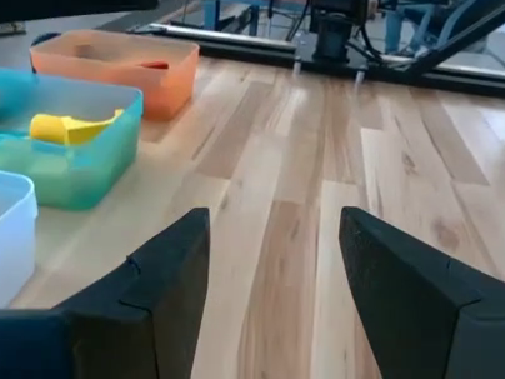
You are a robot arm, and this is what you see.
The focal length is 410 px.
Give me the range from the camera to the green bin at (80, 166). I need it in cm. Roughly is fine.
31 cm
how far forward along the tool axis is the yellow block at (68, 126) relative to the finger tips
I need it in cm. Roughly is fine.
25 cm
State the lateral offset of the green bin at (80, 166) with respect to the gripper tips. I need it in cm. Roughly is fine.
14 cm to the left
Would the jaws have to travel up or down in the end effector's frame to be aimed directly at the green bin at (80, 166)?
Down
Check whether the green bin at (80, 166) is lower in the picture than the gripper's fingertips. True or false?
False
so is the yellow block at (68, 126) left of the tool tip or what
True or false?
True
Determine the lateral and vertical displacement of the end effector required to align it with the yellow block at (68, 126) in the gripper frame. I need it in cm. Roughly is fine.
17 cm to the left, then 4 cm down
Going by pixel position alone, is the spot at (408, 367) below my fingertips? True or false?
True
